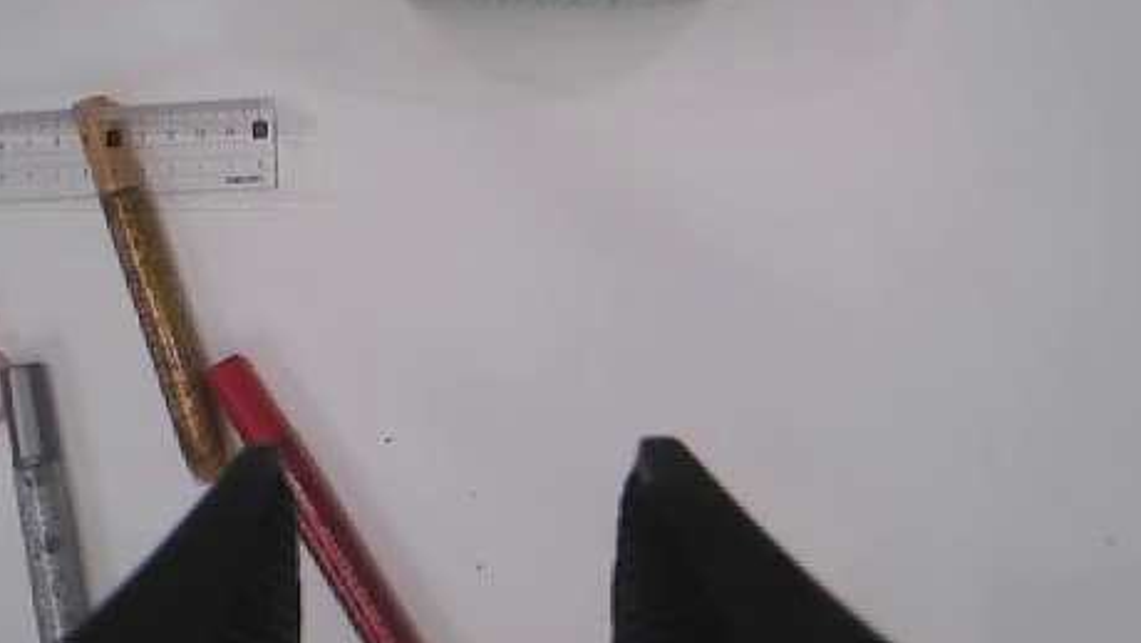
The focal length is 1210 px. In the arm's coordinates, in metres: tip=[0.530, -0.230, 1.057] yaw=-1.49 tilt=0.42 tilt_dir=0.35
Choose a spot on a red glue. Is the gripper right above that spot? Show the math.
Red glue: pixel (323, 535)
Spot straight below the gripper: (532, 278)
Error right in the picture ≈ -0.067 m
Error up in the picture ≈ -0.080 m
Picture right, in the arm's axes = (cos(yaw), sin(yaw)) = (cos(-1.49), sin(-1.49)) = (0.081, -0.997)
Picture up, in the arm's axes = (-sin(yaw), cos(yaw)) = (0.997, 0.081)
Move = error right × picture right + error up × picture up = -0.067 × (0.081, -0.997) + (-0.080) × (0.997, 0.081) = (-0.085, 0.060) m
New position = tip + move = (0.530, -0.230) + (-0.085, 0.060) = (0.445, -0.170) m
Distance to move = √((-0.085)² + 0.060²) = 0.104 m
Lined up (within 0.02 m)? 0.104 ≥ 0.02, so no
